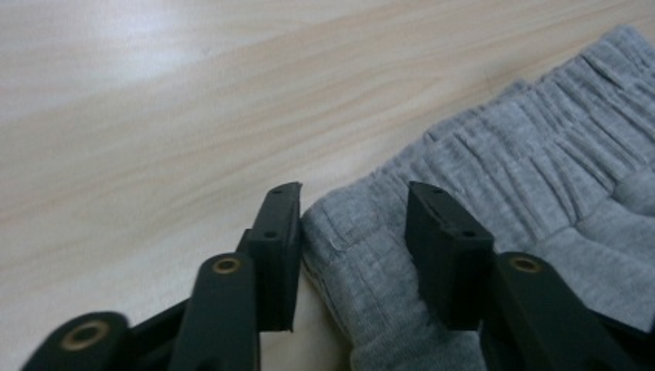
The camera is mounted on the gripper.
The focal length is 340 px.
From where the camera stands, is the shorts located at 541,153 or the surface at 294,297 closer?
the surface at 294,297
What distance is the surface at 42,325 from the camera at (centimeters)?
~10.4 centimeters
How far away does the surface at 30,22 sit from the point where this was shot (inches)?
~5.9 inches
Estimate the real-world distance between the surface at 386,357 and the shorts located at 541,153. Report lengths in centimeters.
~9.9 centimeters
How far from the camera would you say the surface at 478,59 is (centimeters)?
~16.7 centimeters
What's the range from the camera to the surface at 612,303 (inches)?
~4.1 inches
